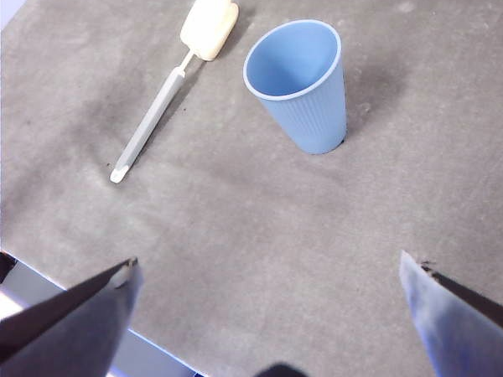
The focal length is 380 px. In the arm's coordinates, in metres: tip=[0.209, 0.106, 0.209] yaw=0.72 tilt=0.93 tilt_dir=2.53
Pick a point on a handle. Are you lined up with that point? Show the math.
Handle: pixel (172, 85)
Where the gripper would land if it went straight down: (349, 349)
Gap right in the image ≈ -0.195 m
Gap up in the image ≈ 0.324 m
Image right, in the arm's axes = (cos(yaw), sin(yaw)) = (cos(0.72), sin(0.72)) = (0.752, 0.659)
Image up, in the arm's axes = (-sin(yaw), cos(yaw)) = (-0.659, 0.752)
Move = gap right × image right + gap up × image up = -0.195 × (0.752, 0.659) + 0.324 × (-0.659, 0.752) = (-0.360, 0.115) m
New position = tip + move = (0.209, 0.106) + (-0.360, 0.115) = (-0.151, 0.221) m
Length of the move = √((-0.360)² + 0.115²) = 0.378 m
Lined up (within 0.02 m)? 0.378 ≥ 0.02, so no
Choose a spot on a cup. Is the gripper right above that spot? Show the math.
Cup: pixel (293, 68)
Where the gripper would land if it went straight down: (349, 349)
Gap right in the image ≈ -0.021 m
Gap up in the image ≈ 0.242 m
Image right, in the arm's axes = (cos(yaw), sin(yaw)) = (cos(0.72), sin(0.72)) = (0.752, 0.659)
Image up, in the arm's axes = (-sin(yaw), cos(yaw)) = (-0.659, 0.752)
Move = gap right × image right + gap up × image up = -0.021 × (0.752, 0.659) + 0.242 × (-0.659, 0.752) = (-0.175, 0.168) m
New position = tip + move = (0.209, 0.106) + (-0.175, 0.168) = (0.034, 0.274) m
Length of the move = √((-0.175)² + 0.168²) = 0.243 m
Lined up (within 0.02 m)? 0.243 ≥ 0.02, so no
